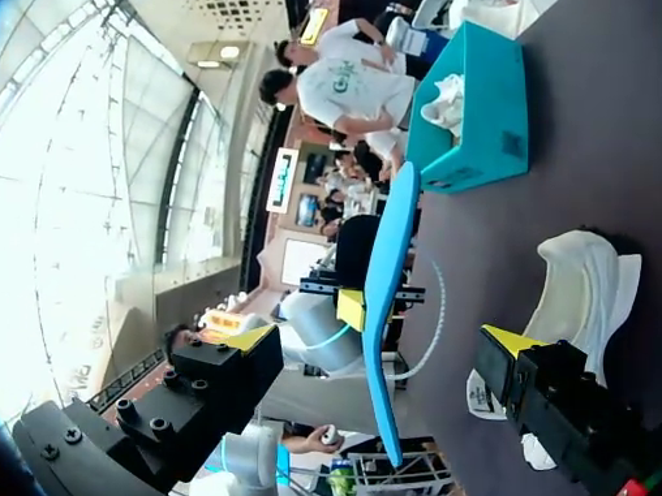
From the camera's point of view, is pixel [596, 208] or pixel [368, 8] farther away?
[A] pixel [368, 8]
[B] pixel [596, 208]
[A] pixel [368, 8]
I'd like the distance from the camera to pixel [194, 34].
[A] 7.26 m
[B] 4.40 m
[B] 4.40 m
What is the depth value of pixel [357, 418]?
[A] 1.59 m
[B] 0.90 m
[B] 0.90 m
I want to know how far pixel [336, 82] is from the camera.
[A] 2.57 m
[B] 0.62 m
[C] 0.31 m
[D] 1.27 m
[D] 1.27 m
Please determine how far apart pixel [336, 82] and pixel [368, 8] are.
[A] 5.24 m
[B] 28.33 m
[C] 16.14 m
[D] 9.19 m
[A] 5.24 m
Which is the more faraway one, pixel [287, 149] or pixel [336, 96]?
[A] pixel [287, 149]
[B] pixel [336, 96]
[A] pixel [287, 149]
